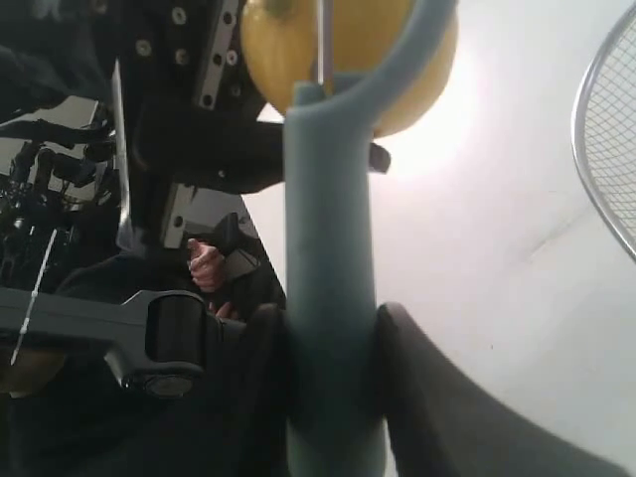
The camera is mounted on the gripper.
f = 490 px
Between the lemon at pixel x=348, y=50 and the spot at x=534, y=166, which is at greater depth? Answer in a sentence.

The farther one is the spot at x=534, y=166.

Guess how far the spot at x=96, y=236 is from the lens. Tell me briefly.

Close to 147.7 cm.

Which is at less depth: the spot at x=505, y=199 or the spot at x=608, y=364? Tell me briefly.

The spot at x=608, y=364, it seems.

For this image, is the camera closer to the spot at x=633, y=181 or not, when compared with the spot at x=34, y=307?

yep

Camera distance of the spot at x=470, y=311? Tell me briefly.

Around 39.5 cm.

Next, the distance between the spot at x=96, y=236 and the spot at x=608, y=364. Tell me briefly.

About 144.3 cm, straight-line.

Give me the direct distance from the lemon at pixel x=348, y=50 to the spot at x=633, y=181. Tell me briefly.

Roughly 28.7 cm.

Estimate, in the real 3D scene, the distance from the spot at x=534, y=166 to the spot at x=470, y=311. Tell me briefly.

Looks like 12.7 cm.

